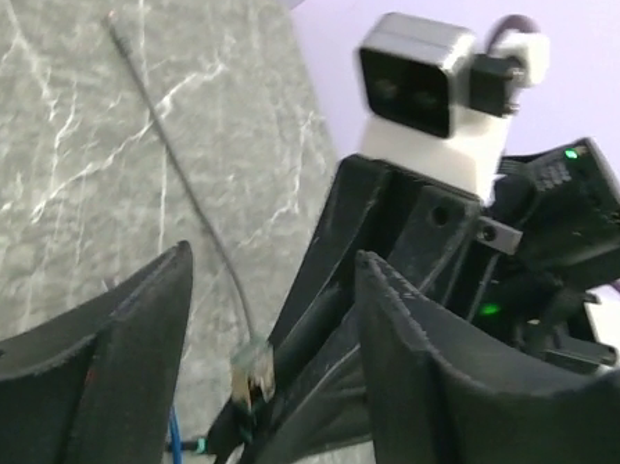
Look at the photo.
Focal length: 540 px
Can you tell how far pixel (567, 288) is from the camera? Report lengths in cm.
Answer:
28.5
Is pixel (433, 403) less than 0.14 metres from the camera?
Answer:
Yes
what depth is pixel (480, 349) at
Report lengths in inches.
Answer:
3.3
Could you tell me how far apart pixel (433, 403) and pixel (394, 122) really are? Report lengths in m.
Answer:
0.181
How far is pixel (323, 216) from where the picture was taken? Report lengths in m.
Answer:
0.220
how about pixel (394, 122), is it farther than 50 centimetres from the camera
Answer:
No
